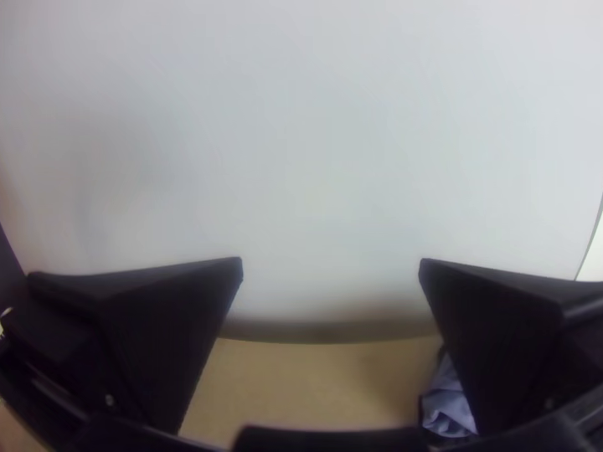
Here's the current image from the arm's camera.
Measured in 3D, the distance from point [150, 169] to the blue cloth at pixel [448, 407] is 642 mm.
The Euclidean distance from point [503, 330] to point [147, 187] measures 619 mm.
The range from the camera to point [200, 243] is 589 mm.
